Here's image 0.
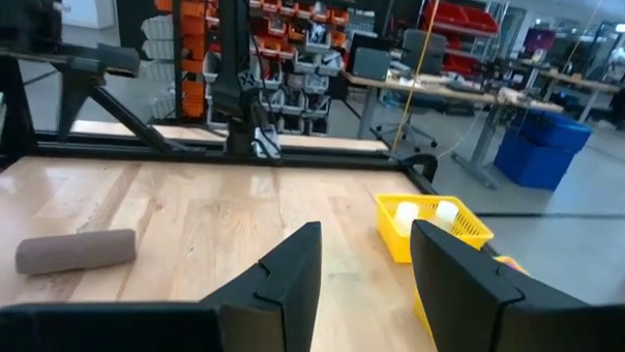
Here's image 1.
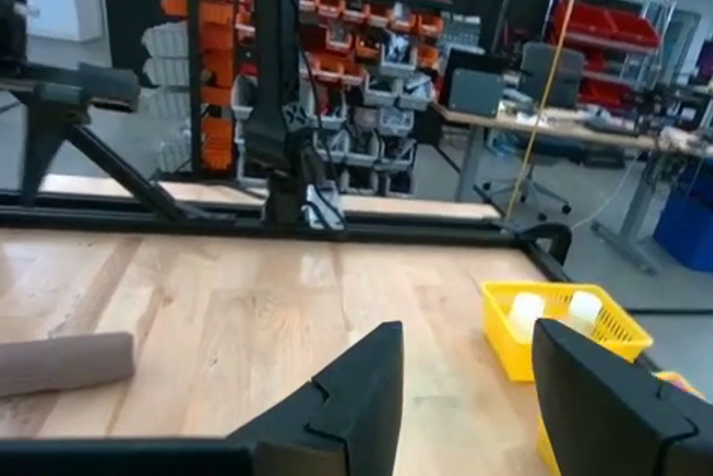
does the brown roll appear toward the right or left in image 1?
left

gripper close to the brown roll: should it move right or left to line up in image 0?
left

